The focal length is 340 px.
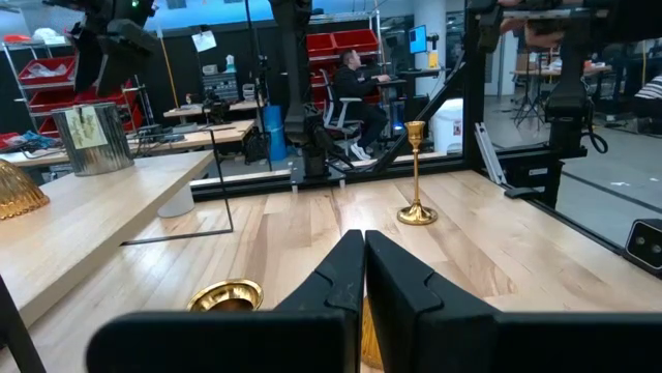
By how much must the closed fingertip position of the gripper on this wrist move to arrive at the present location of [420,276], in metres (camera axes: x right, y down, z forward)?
(0.009, 0.000, -0.037)

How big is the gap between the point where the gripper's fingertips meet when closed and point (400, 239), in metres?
0.408

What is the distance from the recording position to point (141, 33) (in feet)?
1.356

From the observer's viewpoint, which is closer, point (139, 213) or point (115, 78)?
point (139, 213)

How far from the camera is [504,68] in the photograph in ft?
12.687

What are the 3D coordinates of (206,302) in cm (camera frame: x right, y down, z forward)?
(-13.5, 11.8, 35.3)

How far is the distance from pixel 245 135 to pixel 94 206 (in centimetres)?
193.6

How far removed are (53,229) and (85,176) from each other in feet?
0.718

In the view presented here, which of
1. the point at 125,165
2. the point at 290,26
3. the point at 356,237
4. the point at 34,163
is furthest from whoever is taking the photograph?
the point at 34,163

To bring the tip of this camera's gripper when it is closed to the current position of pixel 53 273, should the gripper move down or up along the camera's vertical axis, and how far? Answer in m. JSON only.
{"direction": "down", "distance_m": 0.033}

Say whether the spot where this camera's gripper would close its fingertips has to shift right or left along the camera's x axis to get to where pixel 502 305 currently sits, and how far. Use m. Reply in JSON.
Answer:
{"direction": "right", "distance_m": 0.168}

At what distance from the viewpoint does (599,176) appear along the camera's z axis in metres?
2.739

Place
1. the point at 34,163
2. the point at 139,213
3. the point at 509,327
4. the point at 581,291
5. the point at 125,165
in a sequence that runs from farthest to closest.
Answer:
the point at 34,163 → the point at 125,165 → the point at 581,291 → the point at 139,213 → the point at 509,327

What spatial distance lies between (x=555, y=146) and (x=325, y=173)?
567mm

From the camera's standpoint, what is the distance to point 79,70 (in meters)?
0.473

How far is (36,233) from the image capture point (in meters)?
0.275

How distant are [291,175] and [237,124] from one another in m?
2.044

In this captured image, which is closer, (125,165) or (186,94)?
(125,165)

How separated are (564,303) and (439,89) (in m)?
0.517

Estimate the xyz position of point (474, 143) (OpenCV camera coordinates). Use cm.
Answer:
(32.2, -10.6, 76.4)

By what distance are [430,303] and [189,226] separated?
2.092 ft

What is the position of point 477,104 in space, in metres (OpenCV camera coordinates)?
(0.319, -0.190, 0.739)

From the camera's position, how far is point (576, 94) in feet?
2.393

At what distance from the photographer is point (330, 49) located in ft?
10.261

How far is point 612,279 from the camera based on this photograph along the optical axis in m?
0.371

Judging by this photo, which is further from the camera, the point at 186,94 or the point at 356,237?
the point at 186,94

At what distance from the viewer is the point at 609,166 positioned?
292.2cm
